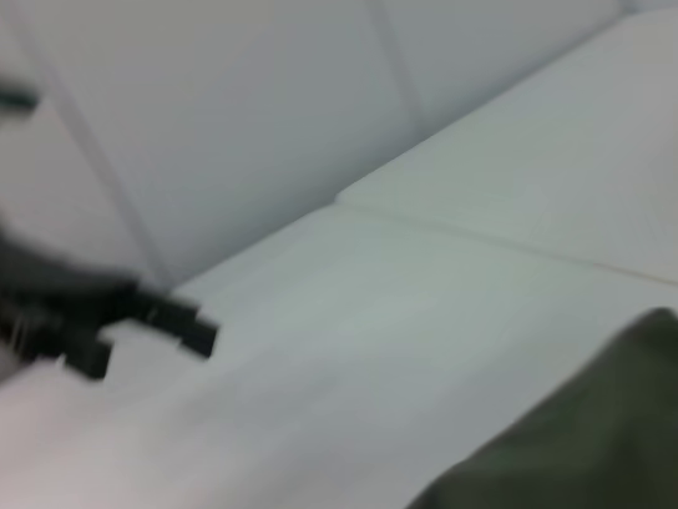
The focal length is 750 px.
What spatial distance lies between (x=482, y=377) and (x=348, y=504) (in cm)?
12.0

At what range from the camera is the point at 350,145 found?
3.139ft

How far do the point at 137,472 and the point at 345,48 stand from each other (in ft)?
1.914

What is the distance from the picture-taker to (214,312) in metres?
0.733

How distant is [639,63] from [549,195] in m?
0.331

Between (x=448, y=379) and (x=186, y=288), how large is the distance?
40.1 cm

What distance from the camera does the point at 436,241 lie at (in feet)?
2.261

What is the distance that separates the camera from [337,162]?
95.3cm

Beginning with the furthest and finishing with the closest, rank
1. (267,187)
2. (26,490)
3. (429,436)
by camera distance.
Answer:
(267,187), (26,490), (429,436)

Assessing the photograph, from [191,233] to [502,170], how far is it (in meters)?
0.369

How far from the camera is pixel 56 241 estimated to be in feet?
2.730

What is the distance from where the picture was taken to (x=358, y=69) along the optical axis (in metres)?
0.940

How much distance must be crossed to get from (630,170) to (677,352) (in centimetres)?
27.2

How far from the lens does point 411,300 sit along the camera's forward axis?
1.984ft

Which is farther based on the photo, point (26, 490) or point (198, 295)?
point (198, 295)

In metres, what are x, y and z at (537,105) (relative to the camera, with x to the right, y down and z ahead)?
(0.242, -0.182, 0.914)

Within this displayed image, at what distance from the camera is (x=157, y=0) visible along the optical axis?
0.813 m

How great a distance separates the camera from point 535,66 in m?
1.053

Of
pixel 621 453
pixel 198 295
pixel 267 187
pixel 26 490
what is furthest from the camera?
pixel 267 187

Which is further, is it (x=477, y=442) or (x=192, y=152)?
(x=192, y=152)

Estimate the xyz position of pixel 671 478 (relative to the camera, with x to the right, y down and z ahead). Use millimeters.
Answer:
(159, 107, 361)

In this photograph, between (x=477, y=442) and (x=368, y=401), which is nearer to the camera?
(x=477, y=442)

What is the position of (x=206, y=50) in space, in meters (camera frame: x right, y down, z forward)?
(-0.148, -0.228, 0.849)
